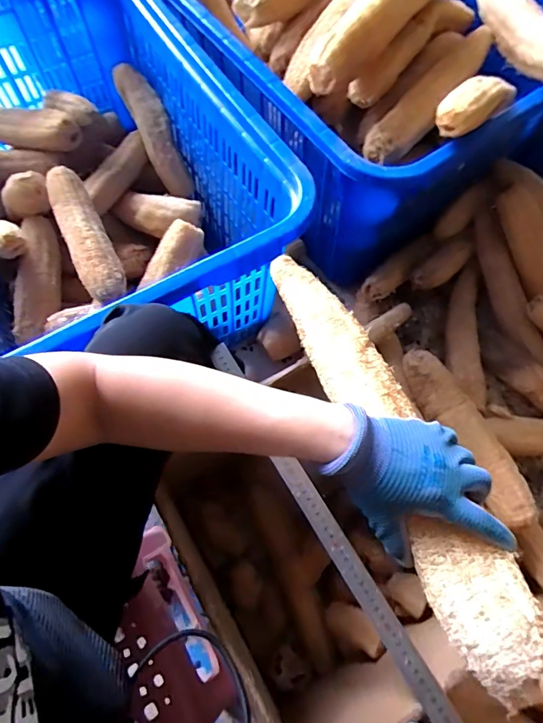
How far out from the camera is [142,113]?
3.037 feet

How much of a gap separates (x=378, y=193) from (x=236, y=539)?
2.041ft

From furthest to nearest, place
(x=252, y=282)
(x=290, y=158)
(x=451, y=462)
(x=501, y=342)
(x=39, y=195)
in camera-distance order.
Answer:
1. (x=501, y=342)
2. (x=39, y=195)
3. (x=252, y=282)
4. (x=290, y=158)
5. (x=451, y=462)

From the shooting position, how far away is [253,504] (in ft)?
2.576

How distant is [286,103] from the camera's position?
726 mm

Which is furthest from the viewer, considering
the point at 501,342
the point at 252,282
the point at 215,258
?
the point at 501,342

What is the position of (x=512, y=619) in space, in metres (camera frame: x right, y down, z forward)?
(0.170, 0.183, 0.322)

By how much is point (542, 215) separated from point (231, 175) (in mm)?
606

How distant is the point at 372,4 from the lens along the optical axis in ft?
2.214

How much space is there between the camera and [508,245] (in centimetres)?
93.1

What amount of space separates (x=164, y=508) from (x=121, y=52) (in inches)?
41.41

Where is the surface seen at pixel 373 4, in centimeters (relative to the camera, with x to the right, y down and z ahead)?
(15.0, -52.8, 67.3)

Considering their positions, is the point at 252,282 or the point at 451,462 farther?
the point at 252,282

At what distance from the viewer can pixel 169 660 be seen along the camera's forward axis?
55.7 cm

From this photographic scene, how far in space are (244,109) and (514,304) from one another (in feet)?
2.126

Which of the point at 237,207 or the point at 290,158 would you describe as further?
the point at 237,207

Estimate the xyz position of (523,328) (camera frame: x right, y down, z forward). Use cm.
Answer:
(51.6, -6.9, 93.1)

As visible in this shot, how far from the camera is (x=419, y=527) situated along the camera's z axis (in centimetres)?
36.9

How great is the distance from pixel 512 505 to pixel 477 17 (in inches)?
35.29

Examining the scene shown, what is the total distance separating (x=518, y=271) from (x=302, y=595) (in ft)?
2.442

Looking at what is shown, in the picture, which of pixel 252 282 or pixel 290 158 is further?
pixel 252 282

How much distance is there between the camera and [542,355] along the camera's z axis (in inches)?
36.24

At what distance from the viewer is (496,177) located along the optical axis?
94.5 centimetres
